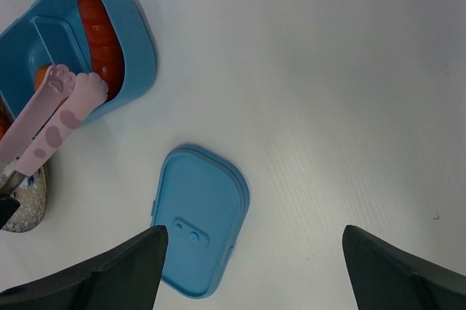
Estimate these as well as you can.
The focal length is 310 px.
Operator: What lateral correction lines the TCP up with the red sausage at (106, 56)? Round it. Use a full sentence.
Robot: Laterally, the red sausage at (106, 56) lies away from the gripper tips by 13 cm left.
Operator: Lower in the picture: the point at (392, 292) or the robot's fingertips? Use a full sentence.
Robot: The point at (392, 292) is lower in the picture.
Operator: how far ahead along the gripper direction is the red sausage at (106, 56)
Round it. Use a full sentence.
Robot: Measured along the approach axis, the fingertips are short of the red sausage at (106, 56) by 19 cm.
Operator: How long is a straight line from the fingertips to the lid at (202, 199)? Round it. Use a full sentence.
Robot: The lid at (202, 199) lies roughly 17 cm from the fingertips.
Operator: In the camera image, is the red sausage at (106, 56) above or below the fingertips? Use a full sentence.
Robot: In the camera image, the red sausage at (106, 56) is above the fingertips.
